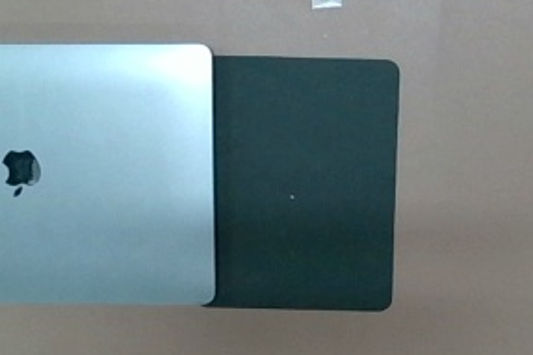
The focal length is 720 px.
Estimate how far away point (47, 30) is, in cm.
57.6
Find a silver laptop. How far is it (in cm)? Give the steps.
Position in the image: (13, 173)
Endpoints: (24, 45), (24, 302)
Apparent size = 302 - 45 = 257 px
Real size ≈ 20.9 cm
Distance = focal length × real size / apparent size = 720 × 20.9 / 257 = 58.6 cm
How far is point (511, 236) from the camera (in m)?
0.590
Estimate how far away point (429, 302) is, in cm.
59.5
